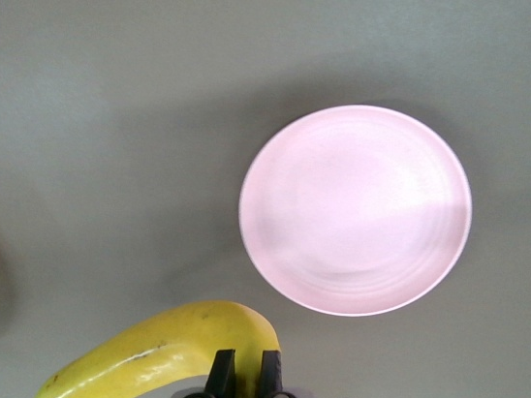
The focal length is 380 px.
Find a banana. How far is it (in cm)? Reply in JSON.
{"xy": [170, 348], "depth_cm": 18.2}
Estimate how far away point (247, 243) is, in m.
0.356
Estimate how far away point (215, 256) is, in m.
0.395
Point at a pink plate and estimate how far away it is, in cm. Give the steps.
Location: (355, 196)
Edges: (239, 210), (470, 210)
Size in pixels = 470 - 239 = 231 px
Actual size ≈ 19.9 cm
Distance = focal length × actual size / size in pixels = 380 × 19.9 / 231 = 32.7 cm
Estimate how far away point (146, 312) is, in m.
0.442
